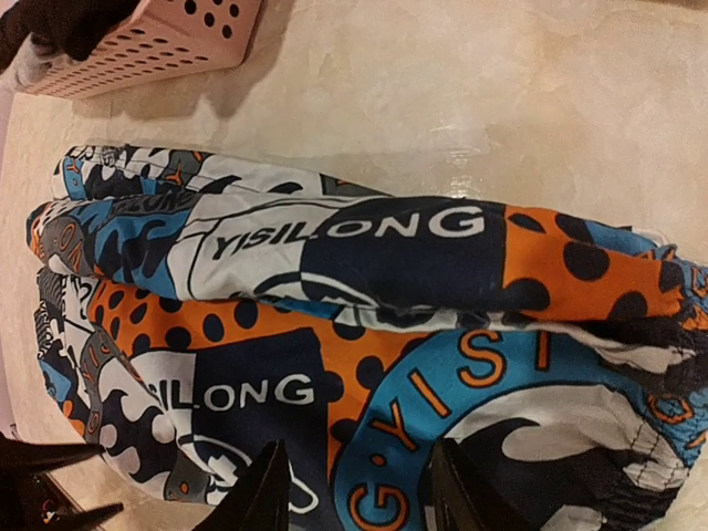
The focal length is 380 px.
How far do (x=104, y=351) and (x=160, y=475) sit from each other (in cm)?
9.7

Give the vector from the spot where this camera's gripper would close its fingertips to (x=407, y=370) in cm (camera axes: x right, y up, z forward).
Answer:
(1.7, 1.6, 3.3)

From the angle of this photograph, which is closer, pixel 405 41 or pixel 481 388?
pixel 481 388

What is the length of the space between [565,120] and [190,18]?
0.606ft

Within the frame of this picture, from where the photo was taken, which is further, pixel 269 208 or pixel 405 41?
pixel 405 41

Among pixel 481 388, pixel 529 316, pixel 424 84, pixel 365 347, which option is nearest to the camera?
pixel 529 316

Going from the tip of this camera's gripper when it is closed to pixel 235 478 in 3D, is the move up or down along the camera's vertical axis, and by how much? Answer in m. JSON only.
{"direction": "down", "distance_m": 0.029}

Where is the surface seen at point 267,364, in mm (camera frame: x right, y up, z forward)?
(-36, -41, 149)

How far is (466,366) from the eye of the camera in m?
0.114

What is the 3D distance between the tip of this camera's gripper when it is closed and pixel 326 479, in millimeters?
30

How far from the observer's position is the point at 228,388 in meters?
0.146

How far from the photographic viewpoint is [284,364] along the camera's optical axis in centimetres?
14.7

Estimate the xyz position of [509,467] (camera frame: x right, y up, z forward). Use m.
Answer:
(0.050, -0.066, 0.104)

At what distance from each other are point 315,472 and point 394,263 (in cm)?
7.8

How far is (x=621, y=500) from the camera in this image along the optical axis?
0.283ft

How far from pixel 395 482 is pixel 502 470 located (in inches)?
1.40

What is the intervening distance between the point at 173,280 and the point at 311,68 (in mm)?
129

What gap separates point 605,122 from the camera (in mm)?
125

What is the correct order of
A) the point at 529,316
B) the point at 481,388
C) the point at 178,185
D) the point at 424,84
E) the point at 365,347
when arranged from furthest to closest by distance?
the point at 178,185 → the point at 424,84 → the point at 365,347 → the point at 481,388 → the point at 529,316

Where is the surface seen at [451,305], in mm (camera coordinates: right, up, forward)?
(24, -10, 92)

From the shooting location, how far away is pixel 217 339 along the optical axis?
157 mm

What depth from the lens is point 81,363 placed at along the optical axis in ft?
0.743

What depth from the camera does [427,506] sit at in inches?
3.99

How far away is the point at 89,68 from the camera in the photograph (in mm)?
194

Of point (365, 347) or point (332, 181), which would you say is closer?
point (365, 347)

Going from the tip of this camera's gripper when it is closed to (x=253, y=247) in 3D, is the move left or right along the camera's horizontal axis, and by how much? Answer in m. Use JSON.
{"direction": "left", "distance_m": 0.034}

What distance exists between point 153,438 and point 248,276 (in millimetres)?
147
